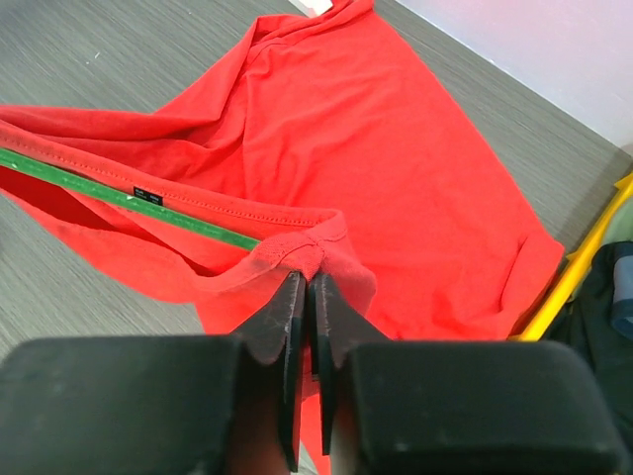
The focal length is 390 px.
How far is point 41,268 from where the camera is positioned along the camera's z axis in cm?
44.4

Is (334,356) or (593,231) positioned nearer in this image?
(334,356)

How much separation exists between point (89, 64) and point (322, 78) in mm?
327

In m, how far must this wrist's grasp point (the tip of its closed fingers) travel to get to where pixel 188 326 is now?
0.32

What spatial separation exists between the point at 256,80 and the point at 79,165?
0.37 m

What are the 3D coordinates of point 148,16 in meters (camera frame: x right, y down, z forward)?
(-0.249, -0.325, 0.564)

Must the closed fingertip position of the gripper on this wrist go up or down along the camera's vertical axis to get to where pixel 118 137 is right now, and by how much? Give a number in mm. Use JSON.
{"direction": "up", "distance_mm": 117}

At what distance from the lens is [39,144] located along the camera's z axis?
0.19 metres

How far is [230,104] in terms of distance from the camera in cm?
50.1

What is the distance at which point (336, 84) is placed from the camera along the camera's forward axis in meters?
0.52

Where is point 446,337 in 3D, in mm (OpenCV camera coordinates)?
(136, 106, 408)

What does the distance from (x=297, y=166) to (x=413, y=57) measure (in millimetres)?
240

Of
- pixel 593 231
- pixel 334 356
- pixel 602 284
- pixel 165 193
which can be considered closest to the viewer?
pixel 334 356

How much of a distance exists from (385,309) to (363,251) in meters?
0.07

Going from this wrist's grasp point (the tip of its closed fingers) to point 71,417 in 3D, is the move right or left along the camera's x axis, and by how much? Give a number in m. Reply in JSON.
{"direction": "left", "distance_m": 0.017}

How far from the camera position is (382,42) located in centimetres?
54.9

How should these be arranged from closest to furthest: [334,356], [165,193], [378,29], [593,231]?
[334,356], [165,193], [593,231], [378,29]

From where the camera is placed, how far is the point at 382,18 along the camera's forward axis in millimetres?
568

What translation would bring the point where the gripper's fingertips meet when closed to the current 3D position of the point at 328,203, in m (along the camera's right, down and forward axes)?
(0.016, -0.059, 0.319)

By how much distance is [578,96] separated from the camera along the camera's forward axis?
494 mm

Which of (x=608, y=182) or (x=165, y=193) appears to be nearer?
(x=165, y=193)

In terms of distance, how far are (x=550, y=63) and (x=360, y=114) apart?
9.80 inches

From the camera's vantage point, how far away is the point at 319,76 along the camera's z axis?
526 millimetres

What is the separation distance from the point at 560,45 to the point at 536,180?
6.43 inches

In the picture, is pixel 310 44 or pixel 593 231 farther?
pixel 310 44

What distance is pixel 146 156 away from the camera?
1.375ft

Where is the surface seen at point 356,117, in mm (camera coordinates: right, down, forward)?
(50, -156, 505)
